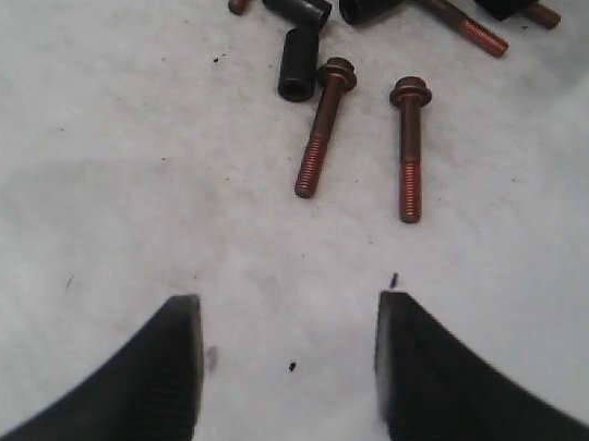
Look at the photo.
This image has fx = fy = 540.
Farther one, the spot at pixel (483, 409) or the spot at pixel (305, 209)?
spot at pixel (305, 209)
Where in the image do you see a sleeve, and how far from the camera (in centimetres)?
(300, 62), 25.1cm
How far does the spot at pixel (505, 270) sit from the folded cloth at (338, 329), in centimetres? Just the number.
not in frame
